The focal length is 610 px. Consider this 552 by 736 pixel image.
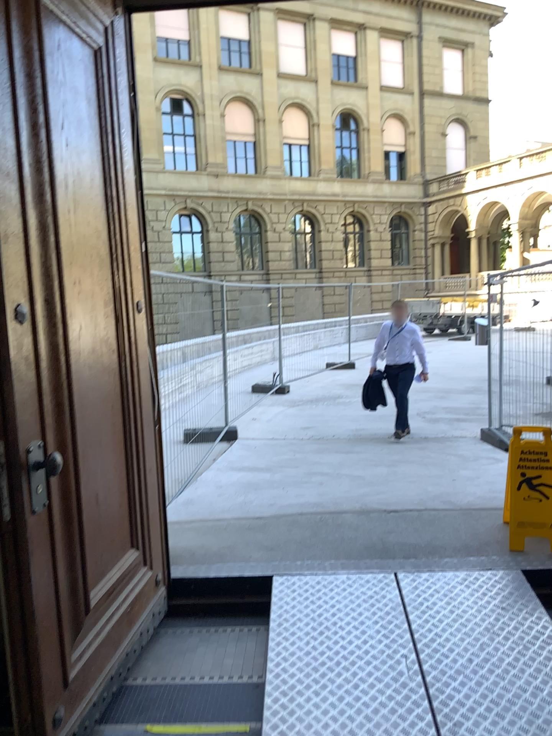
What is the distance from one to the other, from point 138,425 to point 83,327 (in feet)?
2.26

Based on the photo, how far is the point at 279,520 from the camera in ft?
12.7

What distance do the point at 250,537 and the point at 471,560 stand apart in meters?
1.24

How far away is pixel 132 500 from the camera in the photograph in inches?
106

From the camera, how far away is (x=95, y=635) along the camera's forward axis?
2.20 metres

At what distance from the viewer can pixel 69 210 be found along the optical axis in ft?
6.96

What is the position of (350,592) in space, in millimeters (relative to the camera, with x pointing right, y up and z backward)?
(356, -1088, -2865)

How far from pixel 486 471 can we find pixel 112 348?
334 centimetres

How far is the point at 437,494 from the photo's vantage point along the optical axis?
4.22 m

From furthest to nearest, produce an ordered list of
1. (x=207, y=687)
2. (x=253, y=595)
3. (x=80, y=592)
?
(x=253, y=595) > (x=207, y=687) > (x=80, y=592)

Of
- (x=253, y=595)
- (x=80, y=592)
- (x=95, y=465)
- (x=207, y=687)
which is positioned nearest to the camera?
(x=80, y=592)

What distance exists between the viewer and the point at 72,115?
7.12ft

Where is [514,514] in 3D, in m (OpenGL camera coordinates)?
(1.22, -0.79, -3.11)

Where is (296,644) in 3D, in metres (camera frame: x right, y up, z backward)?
(0.09, -1.17, -2.53)

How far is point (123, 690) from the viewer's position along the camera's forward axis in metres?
2.45

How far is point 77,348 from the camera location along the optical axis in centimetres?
215

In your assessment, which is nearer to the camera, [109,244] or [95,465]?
[95,465]

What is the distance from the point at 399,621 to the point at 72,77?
2.51 metres

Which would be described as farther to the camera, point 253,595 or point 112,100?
point 253,595

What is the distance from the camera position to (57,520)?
1.94 meters

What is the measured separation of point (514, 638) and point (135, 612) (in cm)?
157

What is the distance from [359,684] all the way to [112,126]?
2.36 metres

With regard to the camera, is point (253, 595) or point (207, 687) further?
point (253, 595)
